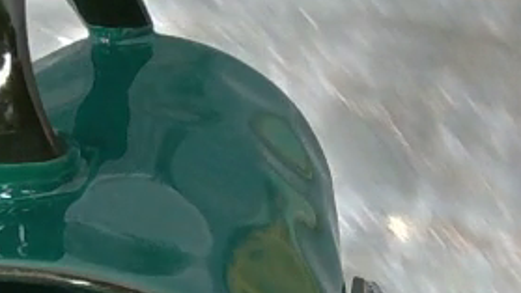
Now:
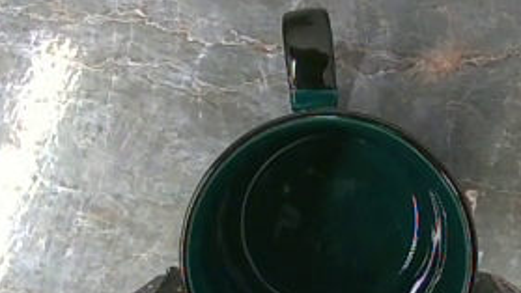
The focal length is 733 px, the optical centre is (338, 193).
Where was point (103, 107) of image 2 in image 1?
hidden
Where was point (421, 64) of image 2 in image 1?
out of view
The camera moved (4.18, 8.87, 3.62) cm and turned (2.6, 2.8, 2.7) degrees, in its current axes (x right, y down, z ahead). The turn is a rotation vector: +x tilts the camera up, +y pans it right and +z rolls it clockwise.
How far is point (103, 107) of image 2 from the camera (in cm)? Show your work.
Same point in image 1: hidden, so can't triangulate
Depth ≈ 29.6 cm
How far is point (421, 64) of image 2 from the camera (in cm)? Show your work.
Same point in image 1: out of view, so can't triangulate
Depth ≈ 29.6 cm
